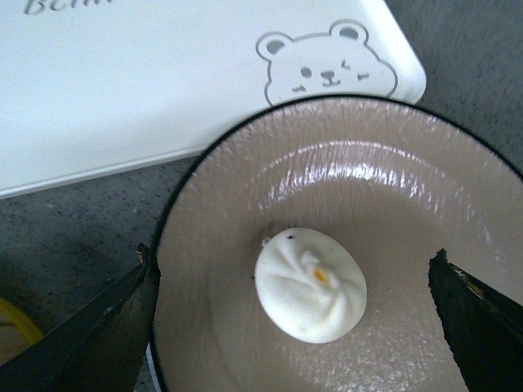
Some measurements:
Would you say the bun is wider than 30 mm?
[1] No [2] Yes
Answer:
[2] Yes
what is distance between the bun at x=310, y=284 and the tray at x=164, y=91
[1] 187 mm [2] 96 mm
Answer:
[1] 187 mm
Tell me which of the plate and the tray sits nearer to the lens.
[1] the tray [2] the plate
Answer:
[2] the plate
